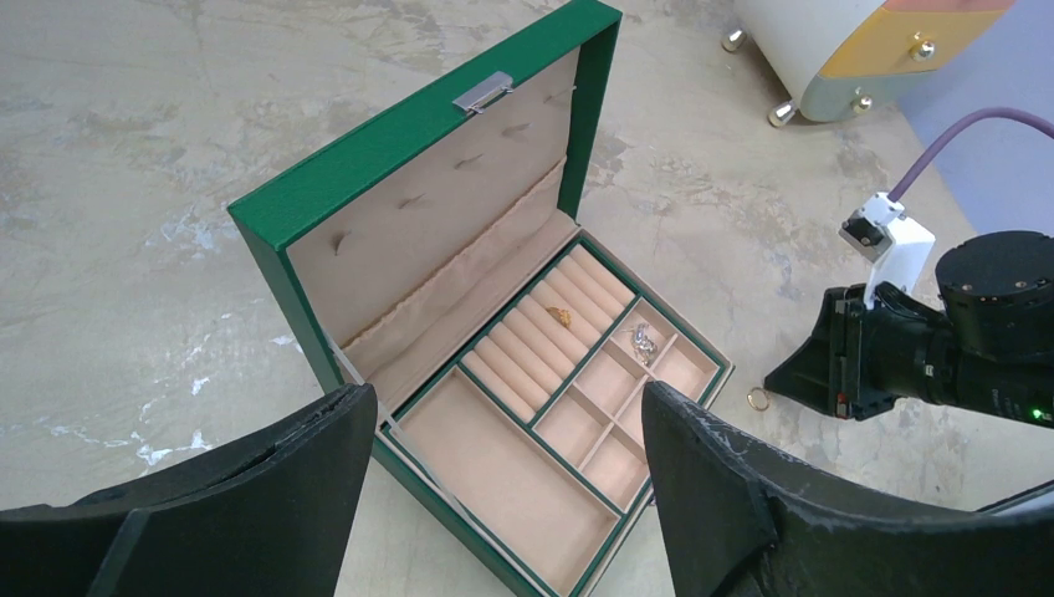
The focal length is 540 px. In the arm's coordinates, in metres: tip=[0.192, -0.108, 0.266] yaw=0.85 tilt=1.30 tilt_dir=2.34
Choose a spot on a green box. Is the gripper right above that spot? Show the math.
Green box: at (412, 129)
Spot straight below the gripper: (429, 486)
Gap right in the image ≈ -0.035 m
Gap up in the image ≈ 0.117 m
Image right, in the arm's axes = (cos(yaw), sin(yaw)) = (cos(0.85), sin(0.85)) = (0.660, 0.751)
Image up, in the arm's axes = (-sin(yaw), cos(yaw)) = (-0.751, 0.660)
Move = gap right × image right + gap up × image up = -0.035 × (0.660, 0.751) + 0.117 × (-0.751, 0.660) = (-0.111, 0.051) m
Target = tip + move = (0.192, -0.108) + (-0.111, 0.051) = (0.081, -0.057) m
Distance to move = √((-0.111)² + 0.051²) = 0.122 m
Lined up (within 0.02 m)? 0.122 ≥ 0.02, so no
